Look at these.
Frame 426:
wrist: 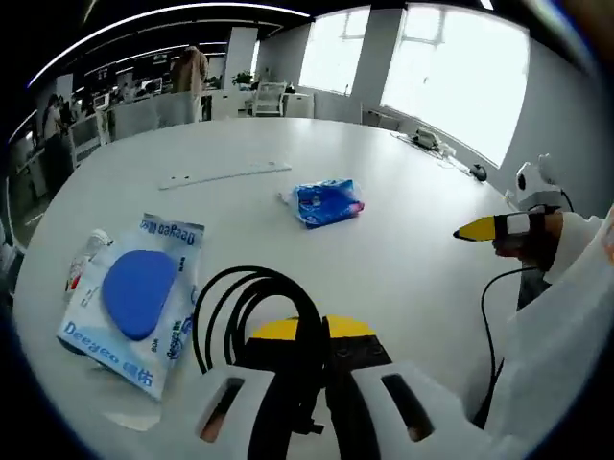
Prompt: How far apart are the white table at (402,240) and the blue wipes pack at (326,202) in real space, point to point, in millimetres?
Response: 148

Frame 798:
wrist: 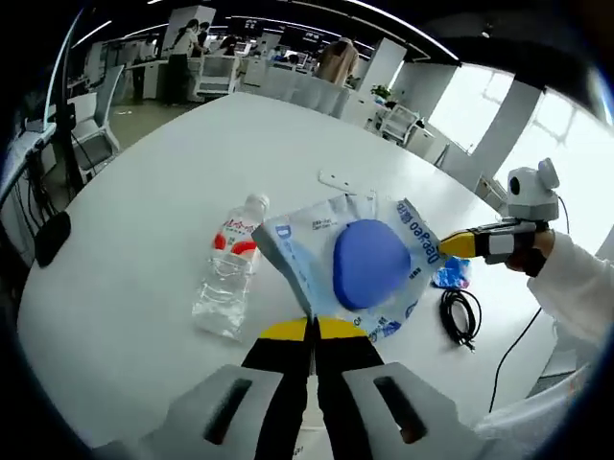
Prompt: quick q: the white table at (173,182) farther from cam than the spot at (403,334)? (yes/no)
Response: Yes

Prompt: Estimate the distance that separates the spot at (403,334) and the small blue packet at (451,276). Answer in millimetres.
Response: 194

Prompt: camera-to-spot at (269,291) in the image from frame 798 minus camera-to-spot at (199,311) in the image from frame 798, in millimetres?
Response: 53

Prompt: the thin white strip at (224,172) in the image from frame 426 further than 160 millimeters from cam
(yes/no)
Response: Yes

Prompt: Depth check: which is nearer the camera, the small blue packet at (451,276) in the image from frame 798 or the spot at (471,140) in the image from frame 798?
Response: small blue packet at (451,276) in the image from frame 798

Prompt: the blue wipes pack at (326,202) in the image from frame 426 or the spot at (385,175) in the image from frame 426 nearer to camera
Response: blue wipes pack at (326,202) in the image from frame 426

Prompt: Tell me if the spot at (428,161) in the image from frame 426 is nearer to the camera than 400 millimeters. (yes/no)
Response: No

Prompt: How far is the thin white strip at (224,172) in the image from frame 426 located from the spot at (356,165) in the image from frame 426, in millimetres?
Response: 360

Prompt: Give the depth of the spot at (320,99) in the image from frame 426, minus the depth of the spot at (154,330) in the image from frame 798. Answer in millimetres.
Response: 1070

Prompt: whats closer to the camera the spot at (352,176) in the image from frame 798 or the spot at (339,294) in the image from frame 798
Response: spot at (339,294) in the image from frame 798

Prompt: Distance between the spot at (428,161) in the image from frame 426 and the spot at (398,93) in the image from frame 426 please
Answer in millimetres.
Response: 1888

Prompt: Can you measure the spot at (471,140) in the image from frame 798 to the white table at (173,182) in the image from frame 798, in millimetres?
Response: 3645

